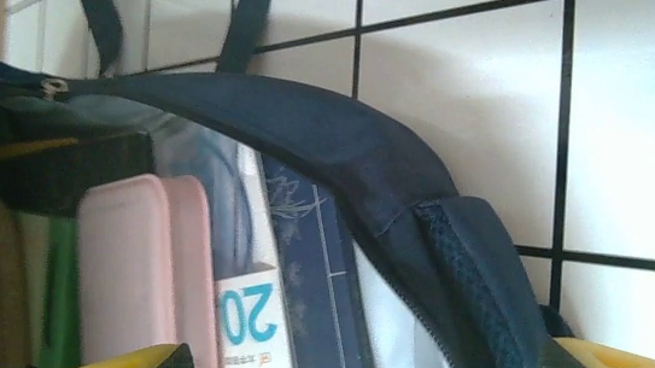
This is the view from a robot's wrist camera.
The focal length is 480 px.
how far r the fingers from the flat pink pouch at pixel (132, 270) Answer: around 7 inches
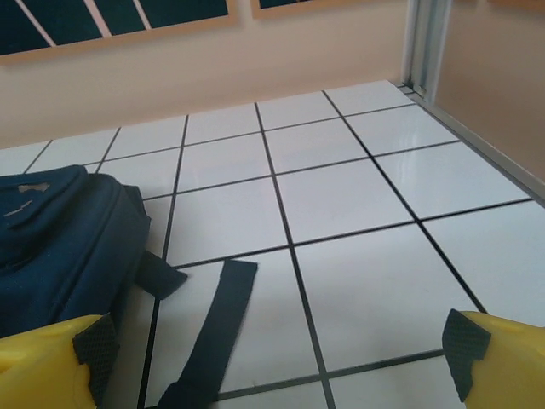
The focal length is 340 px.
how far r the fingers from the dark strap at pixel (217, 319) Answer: around 5 inches
